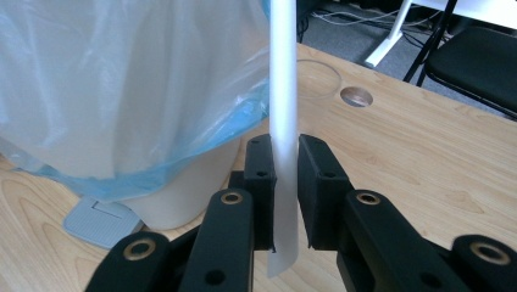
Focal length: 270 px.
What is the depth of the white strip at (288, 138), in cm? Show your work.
Real size ≈ 1.0 cm
Endpoints: (271, 138), (298, 138)
Size in pixels = 298 - 271 = 27 px
Depth = focal length * real size / size in pixels = 270 * 1.0 / 27 = 10.0 cm
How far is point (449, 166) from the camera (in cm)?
32.8
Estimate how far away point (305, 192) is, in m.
0.088
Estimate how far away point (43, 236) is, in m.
0.263
